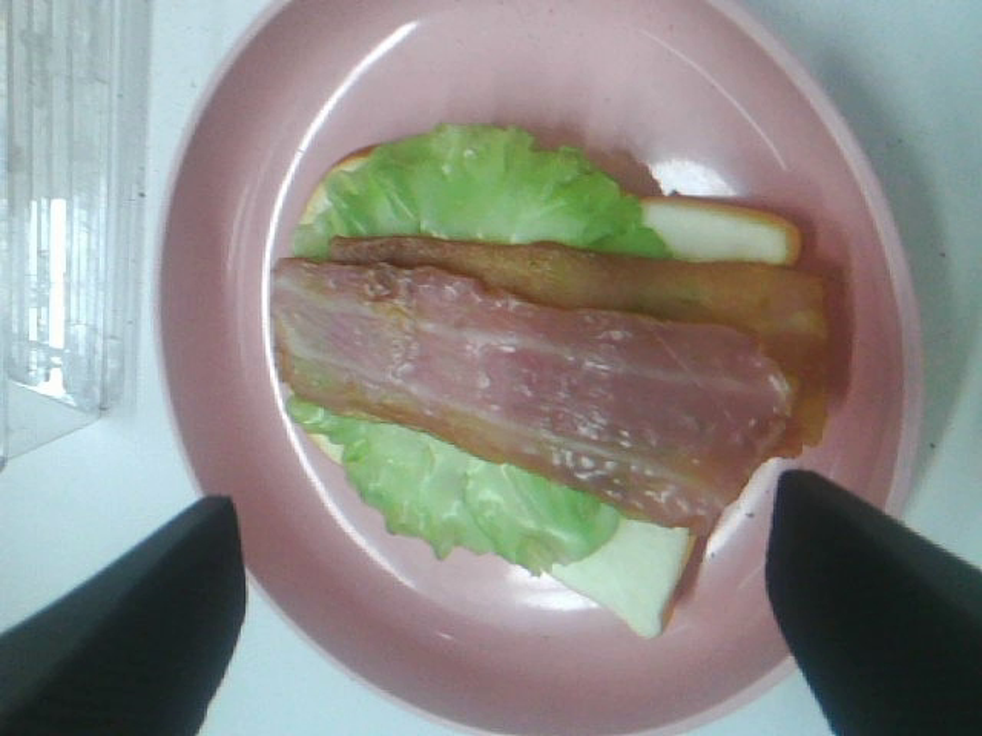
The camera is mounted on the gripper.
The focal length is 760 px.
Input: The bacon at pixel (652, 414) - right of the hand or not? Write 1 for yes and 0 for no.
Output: 1
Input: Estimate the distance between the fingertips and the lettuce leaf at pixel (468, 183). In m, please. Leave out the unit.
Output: 0.099
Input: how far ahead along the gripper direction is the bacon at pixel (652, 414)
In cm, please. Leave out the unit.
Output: 5.4
